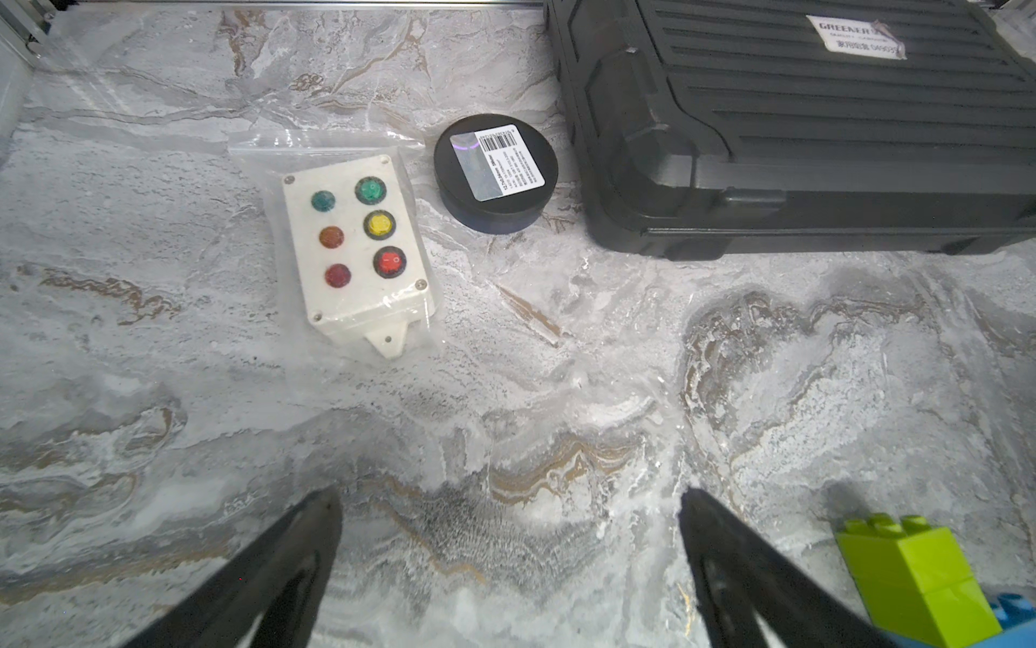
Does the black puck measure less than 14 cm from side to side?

yes

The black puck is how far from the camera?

24.2 cm

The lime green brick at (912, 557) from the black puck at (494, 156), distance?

28.7 cm

